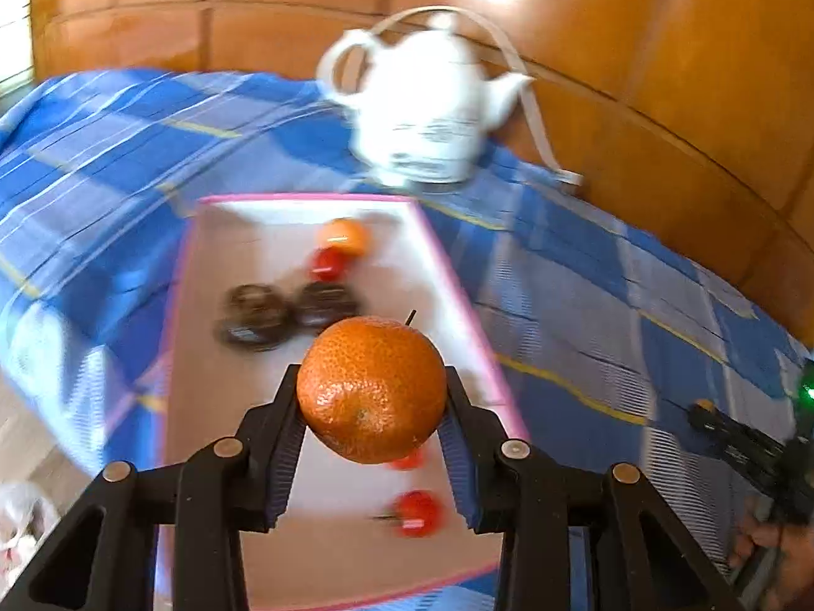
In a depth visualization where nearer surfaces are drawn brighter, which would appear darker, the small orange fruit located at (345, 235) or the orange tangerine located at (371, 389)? the small orange fruit
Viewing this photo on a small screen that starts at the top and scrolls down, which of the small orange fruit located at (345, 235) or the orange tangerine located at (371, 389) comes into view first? the small orange fruit
